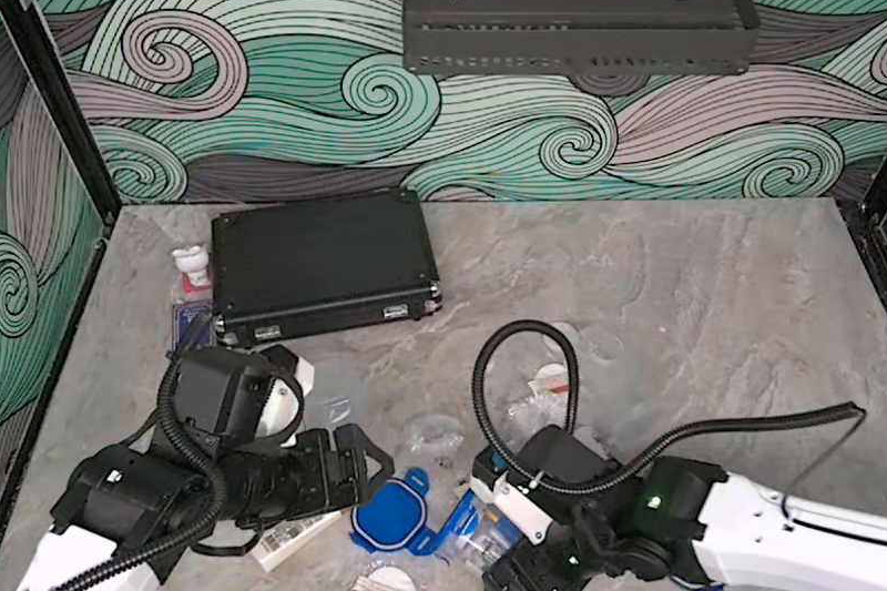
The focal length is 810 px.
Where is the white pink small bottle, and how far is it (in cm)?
(197, 287), 110.8 cm
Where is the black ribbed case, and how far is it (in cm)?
(338, 263), 108.0 cm
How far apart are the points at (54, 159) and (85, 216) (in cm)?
11.7
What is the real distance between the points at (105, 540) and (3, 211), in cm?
67.2
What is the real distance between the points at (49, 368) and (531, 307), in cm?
66.5
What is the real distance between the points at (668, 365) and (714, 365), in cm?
6.0
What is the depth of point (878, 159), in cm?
120.8
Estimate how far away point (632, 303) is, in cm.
112.2
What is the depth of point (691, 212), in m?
1.237
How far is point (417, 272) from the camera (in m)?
1.070
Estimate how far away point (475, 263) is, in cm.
116.6
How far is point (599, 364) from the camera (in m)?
1.052
